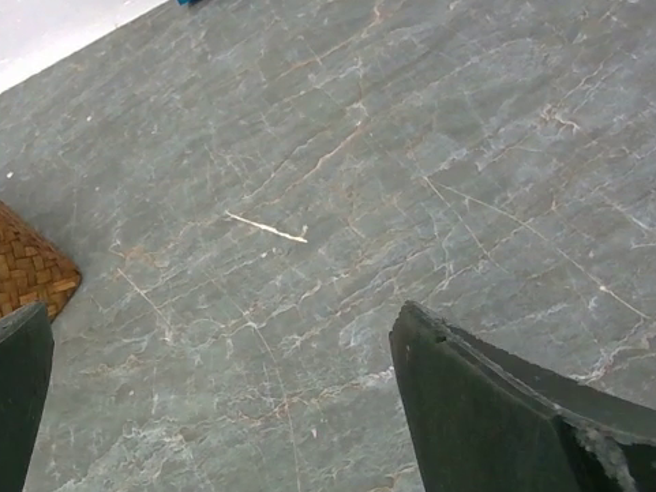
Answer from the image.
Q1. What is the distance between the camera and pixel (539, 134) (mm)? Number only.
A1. 326

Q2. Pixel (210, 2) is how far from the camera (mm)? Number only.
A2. 529

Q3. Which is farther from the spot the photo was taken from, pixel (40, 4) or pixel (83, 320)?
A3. pixel (40, 4)

